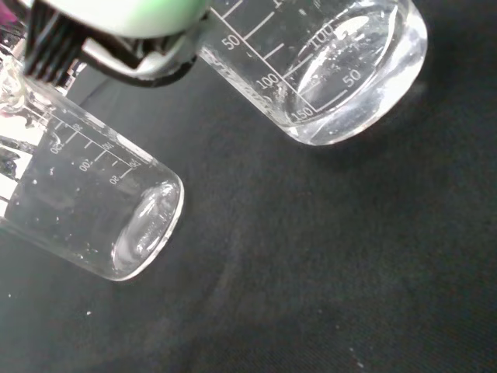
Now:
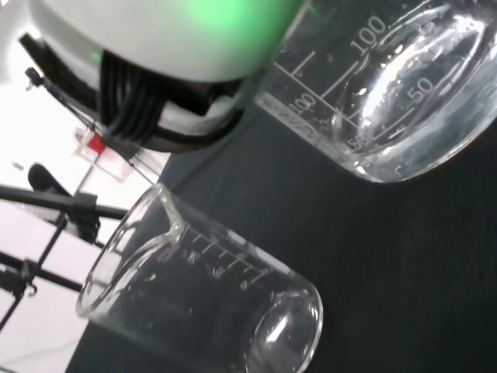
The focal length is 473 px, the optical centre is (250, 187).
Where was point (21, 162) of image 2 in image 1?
out of view
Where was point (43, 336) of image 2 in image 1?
out of view
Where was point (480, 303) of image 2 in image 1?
[304, 166]
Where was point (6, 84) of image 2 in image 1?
out of view
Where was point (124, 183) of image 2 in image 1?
hidden
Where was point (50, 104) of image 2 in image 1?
out of view
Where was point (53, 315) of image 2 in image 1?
out of view
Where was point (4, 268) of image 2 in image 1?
out of view
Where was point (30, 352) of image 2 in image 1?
out of view
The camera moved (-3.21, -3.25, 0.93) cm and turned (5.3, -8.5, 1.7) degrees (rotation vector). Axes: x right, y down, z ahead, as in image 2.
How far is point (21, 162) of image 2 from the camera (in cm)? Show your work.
Same point in image 1: out of view, so can't triangulate
Estimated depth ≈ 350.8 cm
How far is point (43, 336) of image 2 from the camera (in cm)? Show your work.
Same point in image 1: out of view, so can't triangulate
Estimated depth ≈ 306.7 cm
